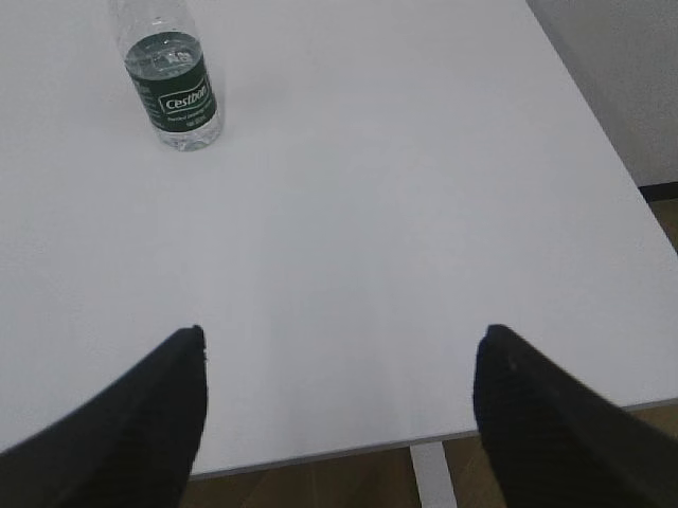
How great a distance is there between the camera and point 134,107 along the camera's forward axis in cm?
48.1

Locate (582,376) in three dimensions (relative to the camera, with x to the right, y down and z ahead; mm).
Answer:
(154, 91, 335)

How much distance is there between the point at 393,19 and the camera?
0.553 metres

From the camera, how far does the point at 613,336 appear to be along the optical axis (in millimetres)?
349

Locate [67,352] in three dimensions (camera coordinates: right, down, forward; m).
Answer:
(-0.181, 0.079, 0.347)

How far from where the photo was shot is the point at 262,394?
0.331 metres

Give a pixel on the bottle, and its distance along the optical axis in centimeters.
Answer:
(173, 85), 38.9 centimeters

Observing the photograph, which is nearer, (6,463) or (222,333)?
(6,463)

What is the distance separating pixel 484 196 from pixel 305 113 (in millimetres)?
177

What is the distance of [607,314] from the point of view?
358 millimetres

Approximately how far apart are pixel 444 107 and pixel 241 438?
328 millimetres

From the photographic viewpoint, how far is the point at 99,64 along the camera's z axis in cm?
51.5

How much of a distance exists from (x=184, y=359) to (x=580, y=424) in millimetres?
71

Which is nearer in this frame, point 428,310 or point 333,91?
point 428,310

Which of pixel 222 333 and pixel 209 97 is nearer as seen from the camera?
pixel 222 333

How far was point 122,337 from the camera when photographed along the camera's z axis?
0.353 meters

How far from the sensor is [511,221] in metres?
0.404

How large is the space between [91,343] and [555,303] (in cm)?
31.8
